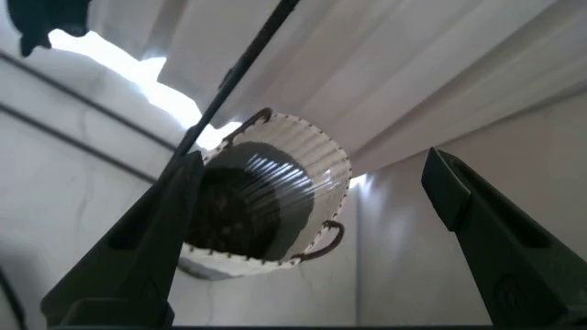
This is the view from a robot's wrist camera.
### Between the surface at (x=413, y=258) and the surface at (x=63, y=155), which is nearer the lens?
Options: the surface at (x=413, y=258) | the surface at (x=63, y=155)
the surface at (x=63, y=155)

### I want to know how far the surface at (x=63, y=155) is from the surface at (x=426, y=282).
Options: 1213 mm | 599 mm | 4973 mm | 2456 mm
1213 mm

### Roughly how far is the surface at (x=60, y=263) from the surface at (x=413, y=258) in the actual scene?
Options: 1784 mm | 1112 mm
1112 mm

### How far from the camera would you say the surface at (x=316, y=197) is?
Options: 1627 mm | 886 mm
886 mm

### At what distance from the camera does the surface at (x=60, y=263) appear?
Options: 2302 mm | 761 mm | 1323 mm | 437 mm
761 mm

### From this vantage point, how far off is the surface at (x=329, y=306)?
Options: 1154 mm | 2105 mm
1154 mm

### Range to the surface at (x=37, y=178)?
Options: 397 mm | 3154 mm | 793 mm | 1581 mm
793 mm

